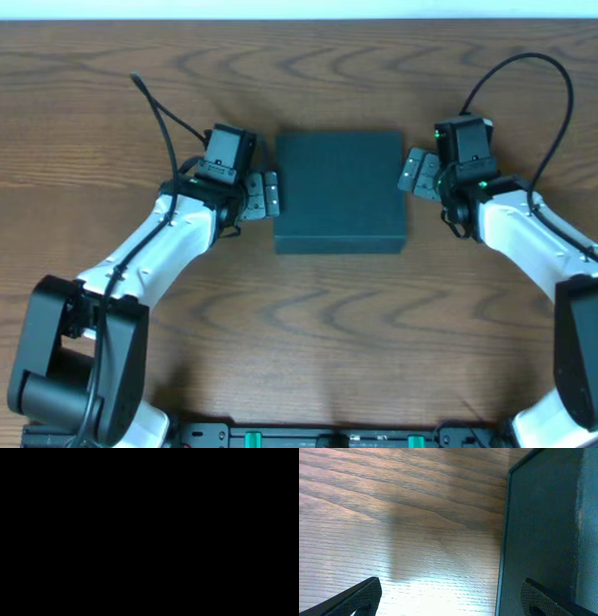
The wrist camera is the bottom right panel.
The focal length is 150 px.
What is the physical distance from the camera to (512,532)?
136mm

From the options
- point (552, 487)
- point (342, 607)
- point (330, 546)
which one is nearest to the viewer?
point (342, 607)

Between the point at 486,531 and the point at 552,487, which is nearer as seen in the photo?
the point at 552,487

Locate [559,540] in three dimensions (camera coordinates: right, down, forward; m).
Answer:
(0.061, 0.005, 0.083)

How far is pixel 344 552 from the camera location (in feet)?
0.451

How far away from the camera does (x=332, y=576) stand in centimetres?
13.7

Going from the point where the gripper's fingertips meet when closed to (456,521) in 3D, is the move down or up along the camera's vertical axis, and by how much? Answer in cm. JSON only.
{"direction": "up", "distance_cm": 4.4}

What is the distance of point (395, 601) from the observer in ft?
0.469

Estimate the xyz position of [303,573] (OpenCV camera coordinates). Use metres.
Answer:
(-0.130, 0.037, 0.134)

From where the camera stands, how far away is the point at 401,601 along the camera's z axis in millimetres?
144

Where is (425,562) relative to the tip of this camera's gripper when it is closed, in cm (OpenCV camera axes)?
(-2.2, -0.5, 5.0)

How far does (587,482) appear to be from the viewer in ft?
0.242

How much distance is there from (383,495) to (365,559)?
0.203 feet

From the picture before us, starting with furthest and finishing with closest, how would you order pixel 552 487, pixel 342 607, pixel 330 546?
pixel 330 546
pixel 552 487
pixel 342 607

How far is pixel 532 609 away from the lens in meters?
0.084

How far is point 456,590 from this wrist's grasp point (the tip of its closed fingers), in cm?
5.9

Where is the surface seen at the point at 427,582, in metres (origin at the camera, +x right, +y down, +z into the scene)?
(-0.021, 0.049, 0.146)

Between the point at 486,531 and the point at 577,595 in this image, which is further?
the point at 486,531

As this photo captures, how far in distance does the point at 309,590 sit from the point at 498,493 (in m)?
0.198

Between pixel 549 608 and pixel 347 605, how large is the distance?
0.307 ft

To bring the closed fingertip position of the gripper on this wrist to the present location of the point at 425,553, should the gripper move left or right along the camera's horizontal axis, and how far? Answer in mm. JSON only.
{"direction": "left", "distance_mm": 22}

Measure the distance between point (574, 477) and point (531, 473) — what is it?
4.1 centimetres

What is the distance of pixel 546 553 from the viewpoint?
92 millimetres

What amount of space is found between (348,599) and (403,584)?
0.076 m

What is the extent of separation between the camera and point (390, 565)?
5.59 inches

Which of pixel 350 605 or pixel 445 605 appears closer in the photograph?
pixel 350 605

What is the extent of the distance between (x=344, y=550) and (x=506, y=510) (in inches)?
6.17
